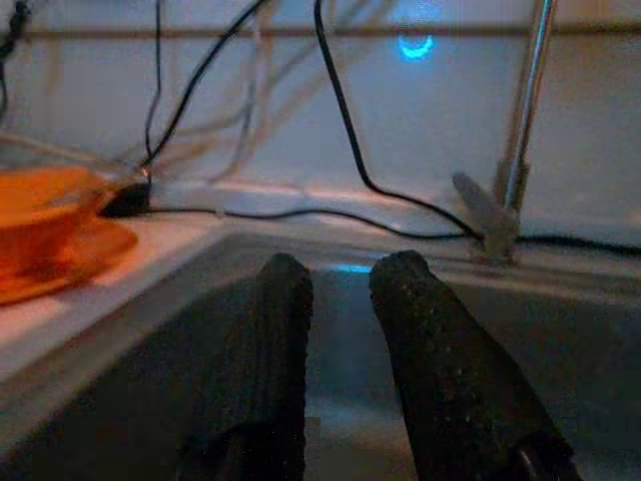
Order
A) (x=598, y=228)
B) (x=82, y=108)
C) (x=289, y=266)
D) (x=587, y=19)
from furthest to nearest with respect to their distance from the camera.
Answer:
(x=82, y=108), (x=598, y=228), (x=587, y=19), (x=289, y=266)

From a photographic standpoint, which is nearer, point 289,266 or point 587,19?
point 289,266

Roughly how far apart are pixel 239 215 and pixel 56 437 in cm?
29.5

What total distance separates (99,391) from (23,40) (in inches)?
18.22

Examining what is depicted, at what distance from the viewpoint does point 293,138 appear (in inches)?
16.82

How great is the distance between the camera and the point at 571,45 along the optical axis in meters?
0.334

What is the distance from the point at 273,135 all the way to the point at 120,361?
0.276 metres

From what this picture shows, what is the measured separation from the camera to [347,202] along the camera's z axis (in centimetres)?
43.2

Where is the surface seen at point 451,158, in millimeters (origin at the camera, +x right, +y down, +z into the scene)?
(128, -77, 392)

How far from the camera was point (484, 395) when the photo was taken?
2.33 inches

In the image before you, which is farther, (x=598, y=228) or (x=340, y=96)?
(x=598, y=228)

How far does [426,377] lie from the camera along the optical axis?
0.066m

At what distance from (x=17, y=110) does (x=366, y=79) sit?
0.435 metres

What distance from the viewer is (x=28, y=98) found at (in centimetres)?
49.2

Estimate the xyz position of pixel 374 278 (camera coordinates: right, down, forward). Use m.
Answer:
(0.013, 0.010, 0.098)

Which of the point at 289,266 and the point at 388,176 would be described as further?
the point at 388,176

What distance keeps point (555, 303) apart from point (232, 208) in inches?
13.06

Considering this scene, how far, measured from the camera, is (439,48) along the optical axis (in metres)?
0.365

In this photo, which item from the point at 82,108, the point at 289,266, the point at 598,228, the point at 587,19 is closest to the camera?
the point at 289,266

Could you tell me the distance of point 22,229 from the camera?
0.856 feet

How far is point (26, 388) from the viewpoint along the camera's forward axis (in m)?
0.198

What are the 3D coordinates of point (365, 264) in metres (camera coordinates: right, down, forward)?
(0.040, 0.023, 0.355)
